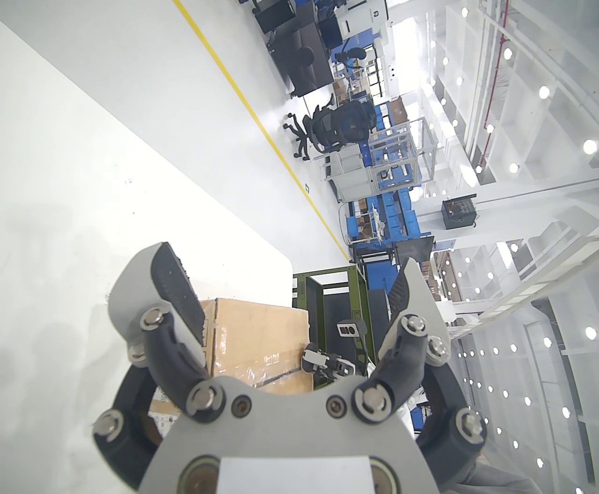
viewer distance to point (x=352, y=325): 20 inches.
sensor-to-point (x=285, y=218) distance: 97 inches.
point (x=317, y=64) camera range: 116 inches.
point (x=63, y=87) depth from viewpoint: 11 inches.
